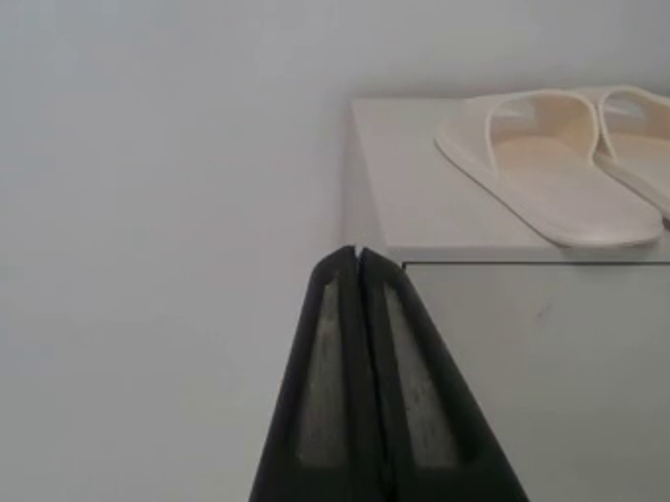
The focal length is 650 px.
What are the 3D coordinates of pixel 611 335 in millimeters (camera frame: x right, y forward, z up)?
(149, 349, -46)

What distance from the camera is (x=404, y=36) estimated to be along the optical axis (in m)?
0.53

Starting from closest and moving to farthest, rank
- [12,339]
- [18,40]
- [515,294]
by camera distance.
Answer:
1. [515,294]
2. [18,40]
3. [12,339]

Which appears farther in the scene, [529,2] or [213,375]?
[213,375]

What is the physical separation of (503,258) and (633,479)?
20.7cm

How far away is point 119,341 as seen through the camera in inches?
24.56

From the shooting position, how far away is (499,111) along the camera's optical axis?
37.7cm

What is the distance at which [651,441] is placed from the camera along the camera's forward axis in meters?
0.40

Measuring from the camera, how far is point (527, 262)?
319 mm

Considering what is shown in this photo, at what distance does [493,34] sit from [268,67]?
0.599 ft

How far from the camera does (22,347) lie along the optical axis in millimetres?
617

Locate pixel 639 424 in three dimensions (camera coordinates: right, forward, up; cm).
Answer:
(18.4, 38.6, -10.5)

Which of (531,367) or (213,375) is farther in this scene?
(213,375)

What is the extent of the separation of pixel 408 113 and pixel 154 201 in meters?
0.23

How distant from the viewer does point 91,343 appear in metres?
0.62

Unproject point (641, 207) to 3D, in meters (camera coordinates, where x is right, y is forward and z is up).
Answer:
(0.150, 0.322, 0.021)

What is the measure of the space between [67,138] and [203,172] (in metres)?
0.12

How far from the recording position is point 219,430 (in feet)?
2.25

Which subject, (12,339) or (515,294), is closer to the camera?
(515,294)

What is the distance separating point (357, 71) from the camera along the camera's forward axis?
0.53m

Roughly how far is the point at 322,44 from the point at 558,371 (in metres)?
0.31

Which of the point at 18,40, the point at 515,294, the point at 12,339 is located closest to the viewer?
the point at 515,294

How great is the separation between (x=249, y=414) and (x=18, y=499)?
306 mm
